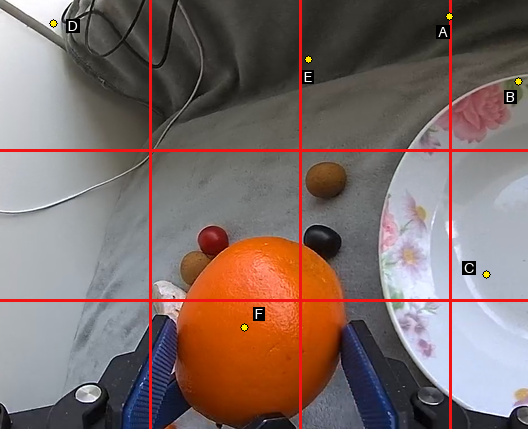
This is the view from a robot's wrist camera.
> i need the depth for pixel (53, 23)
~37.7 centimeters.
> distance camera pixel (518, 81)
~15.4 centimeters.
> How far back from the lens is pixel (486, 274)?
~15.3 centimeters.
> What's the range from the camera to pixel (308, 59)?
~32.5 centimeters.
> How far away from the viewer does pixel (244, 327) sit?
~10.5 centimeters.
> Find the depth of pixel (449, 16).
~22.1 centimeters.
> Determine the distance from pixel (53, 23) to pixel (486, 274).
~54.6 centimeters.
